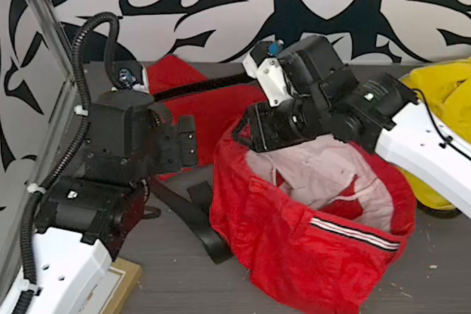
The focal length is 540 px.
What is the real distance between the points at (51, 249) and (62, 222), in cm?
3.6
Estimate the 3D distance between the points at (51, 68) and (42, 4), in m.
0.179
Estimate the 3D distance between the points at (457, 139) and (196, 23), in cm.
76.8
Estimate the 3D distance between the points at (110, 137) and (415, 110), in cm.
31.8
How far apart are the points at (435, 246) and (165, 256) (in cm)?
47.5
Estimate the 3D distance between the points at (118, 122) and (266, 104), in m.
0.222
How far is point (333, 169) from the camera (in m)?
0.941
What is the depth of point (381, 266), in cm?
74.1
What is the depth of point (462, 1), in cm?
114.2
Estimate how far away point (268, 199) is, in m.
0.756
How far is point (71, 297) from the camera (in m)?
0.468
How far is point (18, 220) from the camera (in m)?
1.039
